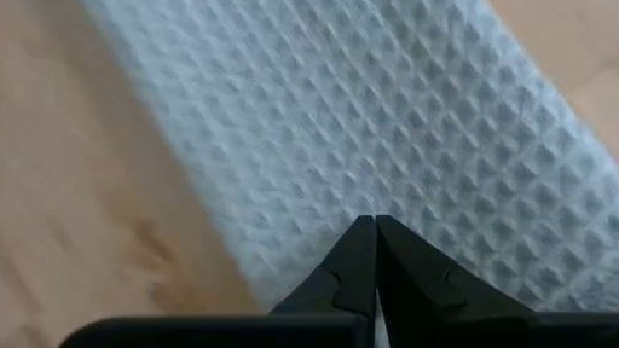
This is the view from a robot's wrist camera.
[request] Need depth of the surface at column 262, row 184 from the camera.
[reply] ~11.9 centimeters
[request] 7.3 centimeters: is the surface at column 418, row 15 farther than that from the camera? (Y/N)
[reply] Y
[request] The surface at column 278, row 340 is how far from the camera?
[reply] ~3.6 centimeters
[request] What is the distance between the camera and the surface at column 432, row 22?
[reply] ~10.9 centimeters
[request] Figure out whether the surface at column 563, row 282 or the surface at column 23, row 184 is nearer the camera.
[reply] The surface at column 563, row 282
